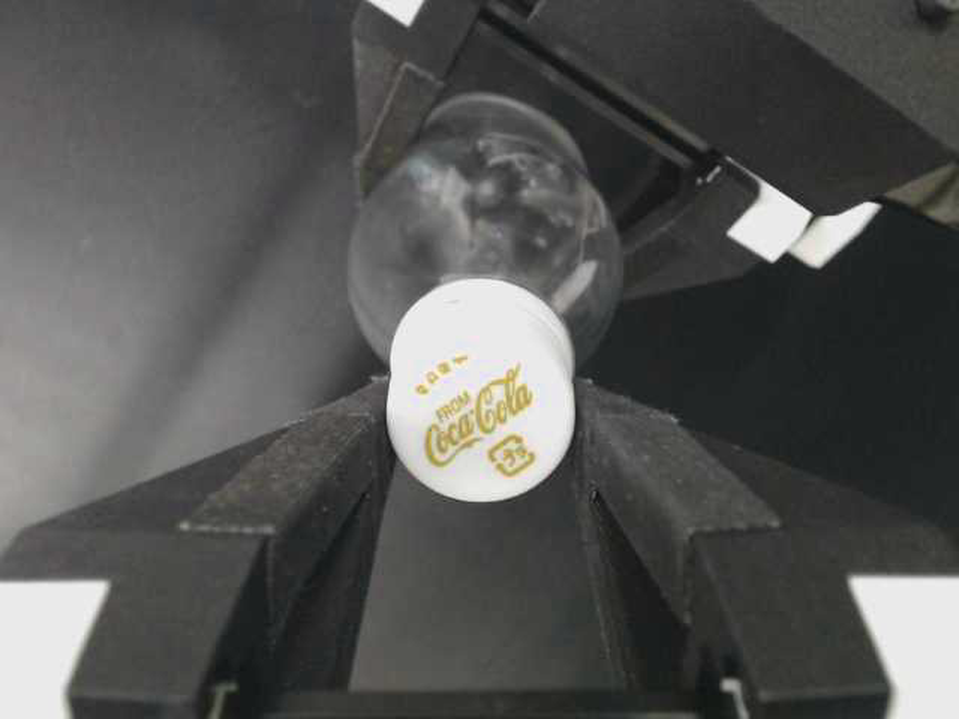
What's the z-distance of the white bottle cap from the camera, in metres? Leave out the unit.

0.140

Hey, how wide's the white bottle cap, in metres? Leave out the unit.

0.026

